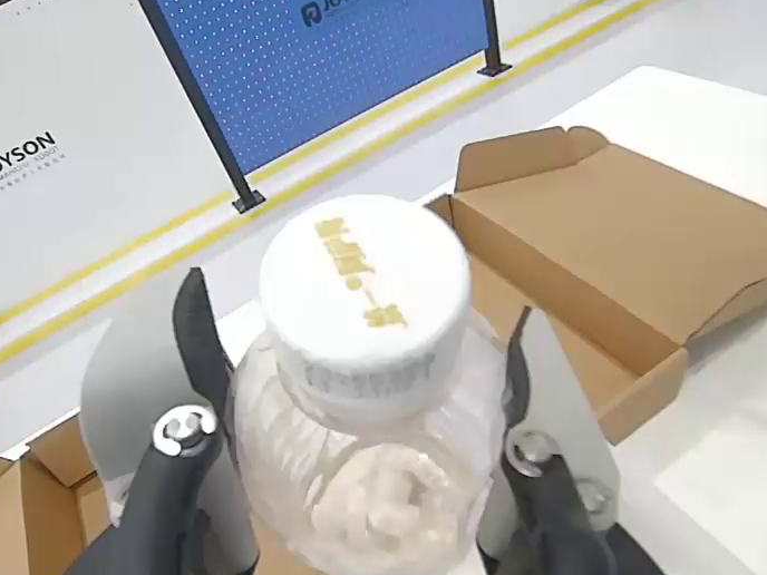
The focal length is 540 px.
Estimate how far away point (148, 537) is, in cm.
7.6
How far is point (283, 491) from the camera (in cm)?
10.4
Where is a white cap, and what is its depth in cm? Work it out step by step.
Pixel: (361, 278)
Edge pixels: (262, 310), (469, 310)
Apparent size = 469 − 262 = 207 px
True size ≈ 3.3 cm
Depth = focal length × true size ÷ apparent size = 540 × 3.3 ÷ 207 = 8.6 cm
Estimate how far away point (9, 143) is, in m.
1.881
